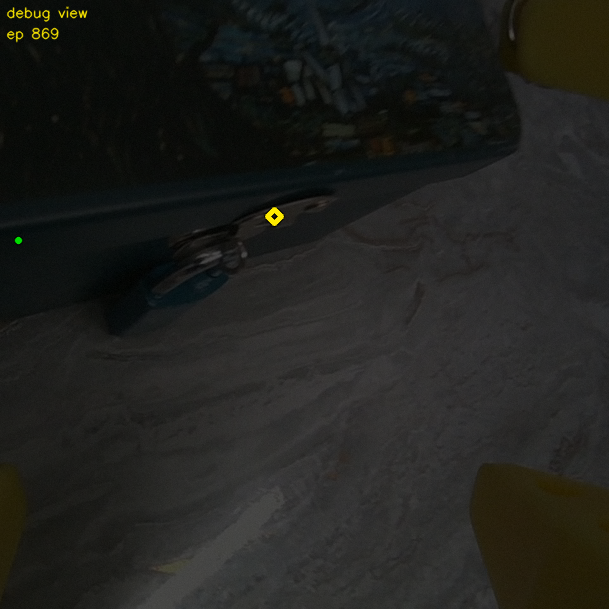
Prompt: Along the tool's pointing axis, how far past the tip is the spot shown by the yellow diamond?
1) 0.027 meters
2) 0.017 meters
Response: 2

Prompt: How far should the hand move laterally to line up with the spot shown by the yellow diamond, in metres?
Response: Right by 0.005 meters.

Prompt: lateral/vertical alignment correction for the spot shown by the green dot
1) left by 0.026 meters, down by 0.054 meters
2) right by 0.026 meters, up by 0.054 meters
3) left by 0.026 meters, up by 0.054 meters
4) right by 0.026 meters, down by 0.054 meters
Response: 3

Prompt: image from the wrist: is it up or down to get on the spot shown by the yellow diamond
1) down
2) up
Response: 2

